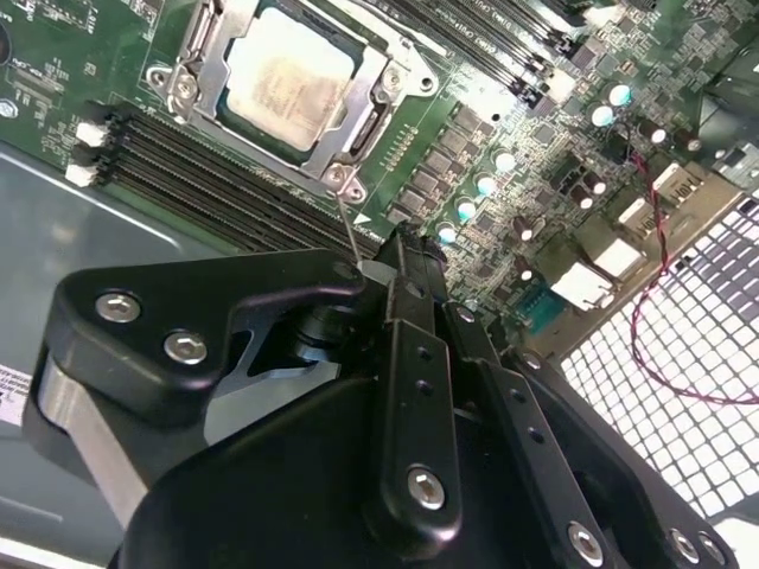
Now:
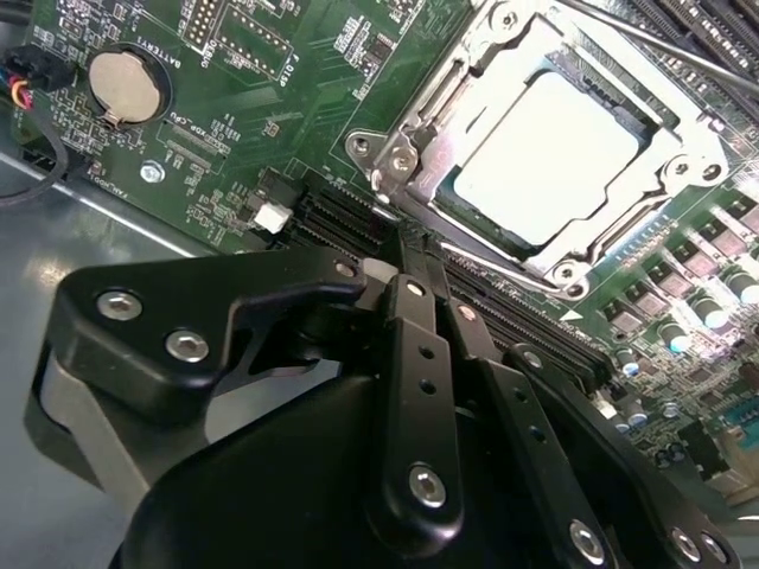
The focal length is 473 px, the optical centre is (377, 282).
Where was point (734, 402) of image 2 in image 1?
[522, 295]
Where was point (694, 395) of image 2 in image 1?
[487, 291]
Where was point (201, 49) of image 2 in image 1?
[24, 6]
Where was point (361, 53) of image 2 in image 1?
[141, 4]
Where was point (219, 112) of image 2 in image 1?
[49, 56]
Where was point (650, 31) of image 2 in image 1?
out of view
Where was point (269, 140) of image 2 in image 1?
[91, 78]
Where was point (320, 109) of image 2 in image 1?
[122, 51]
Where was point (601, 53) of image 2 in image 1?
out of view
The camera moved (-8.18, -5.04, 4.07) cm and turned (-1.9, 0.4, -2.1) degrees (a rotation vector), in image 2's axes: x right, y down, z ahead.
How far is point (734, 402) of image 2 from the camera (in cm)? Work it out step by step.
In image 1: (522, 295)
Lens distortion: small
Corrected for the turn = (522, 295) rotated by (1.9, -0.4, 2.1) degrees = (518, 285)
Shift in x = 518 - 734 = -216 px
Pixels from centre = 518 - 377 = 141 px
Depth = (focal length · move right - pixels from centre · move ahead) / shift = (473 · (-8.18) - 141 · 4.07) / (-216) = (-3869.14 - 573.87) / (-216) = -4443.01 / (-216) = 20.6 cm
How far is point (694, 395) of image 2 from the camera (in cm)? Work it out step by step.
In image 1: (487, 291)
Lens distortion: small
Corrected for the turn = (487, 291) rotated by (1.9, -0.4, 2.1) degrees = (483, 279)
Shift in x = 483 - 694 = -211 px
Pixels from centre = 483 - 377 = 106 px
Depth = (focal length · move right - pixels from centre · move ahead) / shift = (473 · (-8.18) - 106 · 4.07) / (-211) = (-3869.14 - 431.42) / (-211) = -4300.56 / (-211) = 20.4 cm
